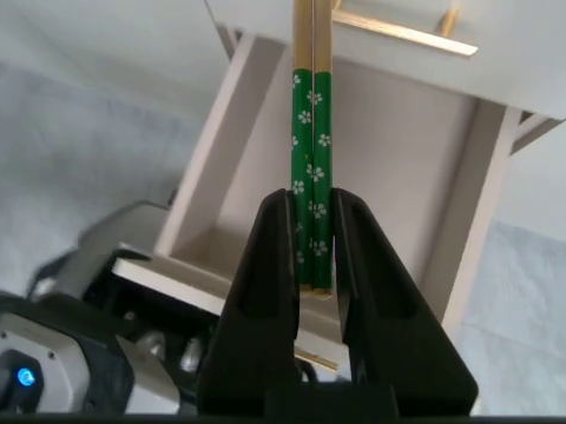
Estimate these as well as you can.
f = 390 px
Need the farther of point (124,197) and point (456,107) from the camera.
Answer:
point (124,197)
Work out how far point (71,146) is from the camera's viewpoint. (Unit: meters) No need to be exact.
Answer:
1.05 metres
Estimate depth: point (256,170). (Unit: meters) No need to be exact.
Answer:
0.61 metres
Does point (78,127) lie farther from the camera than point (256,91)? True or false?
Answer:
true
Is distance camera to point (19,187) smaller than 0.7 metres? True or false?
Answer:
false
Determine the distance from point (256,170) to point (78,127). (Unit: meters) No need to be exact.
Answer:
0.69 metres
